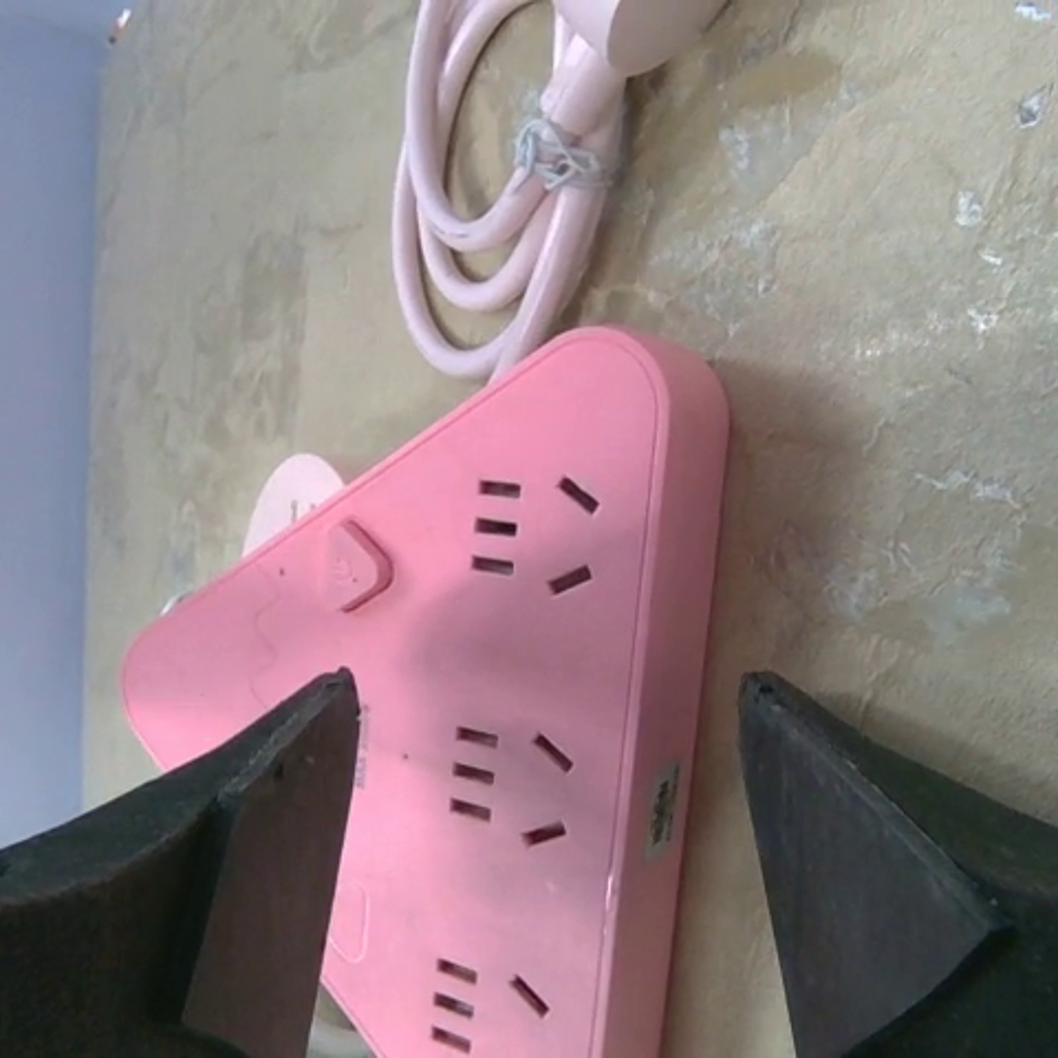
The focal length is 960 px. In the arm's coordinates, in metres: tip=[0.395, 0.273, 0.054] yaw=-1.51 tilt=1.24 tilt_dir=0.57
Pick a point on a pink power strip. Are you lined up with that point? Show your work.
Pink power strip: pixel (494, 578)
Spot straight below the gripper: (573, 711)
Offset right in the image: about -0.010 m
Offset up in the image: about 0.021 m
Image right, in the arm's axes = (cos(yaw), sin(yaw)) = (cos(-1.51), sin(-1.51)) = (0.061, -0.998)
Image up, in the arm's axes = (-sin(yaw), cos(yaw)) = (0.998, 0.061)
Move = offset right * image right + offset up * image up = -0.010 * (0.061, -0.998) + 0.021 * (0.998, 0.061) = (0.020, 0.011) m
Goal = tip + move = (0.395, 0.273) + (0.020, 0.011) = (0.415, 0.284) m
Distance to move = sqrt(0.020^2 + 0.011^2) = 0.023 m
Lined up (within 0.02 m)? 0.023 >= 0.02, so no
